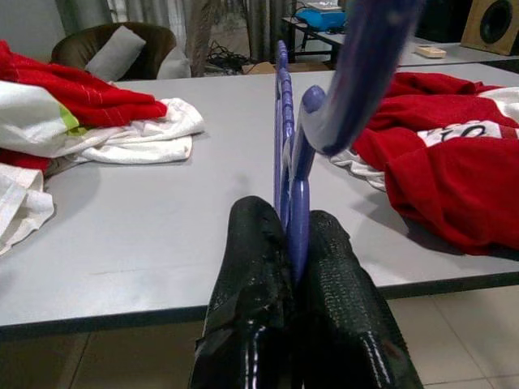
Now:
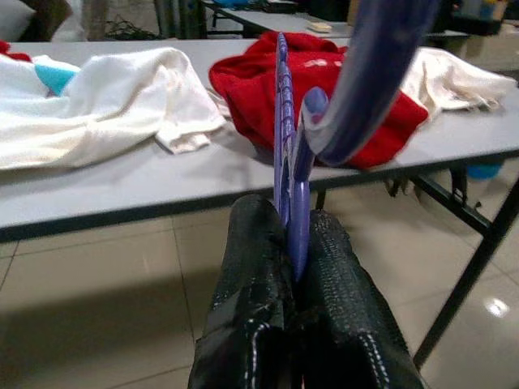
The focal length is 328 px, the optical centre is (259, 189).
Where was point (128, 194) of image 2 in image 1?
hidden
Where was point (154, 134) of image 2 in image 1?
hidden
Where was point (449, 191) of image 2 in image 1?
out of view
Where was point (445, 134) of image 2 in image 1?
out of view
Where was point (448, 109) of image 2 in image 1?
out of view
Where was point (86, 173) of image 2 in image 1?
hidden
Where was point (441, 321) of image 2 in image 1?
out of view
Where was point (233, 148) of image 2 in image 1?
[379, 220]
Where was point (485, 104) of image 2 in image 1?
out of view
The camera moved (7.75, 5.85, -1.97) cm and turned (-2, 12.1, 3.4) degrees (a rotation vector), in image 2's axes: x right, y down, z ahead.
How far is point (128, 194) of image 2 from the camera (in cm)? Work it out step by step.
In image 1: hidden, so can't triangulate
Depth ≈ 27.9 cm
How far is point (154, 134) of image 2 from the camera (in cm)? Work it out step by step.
In image 1: hidden, so can't triangulate
Depth ≈ 35.7 cm
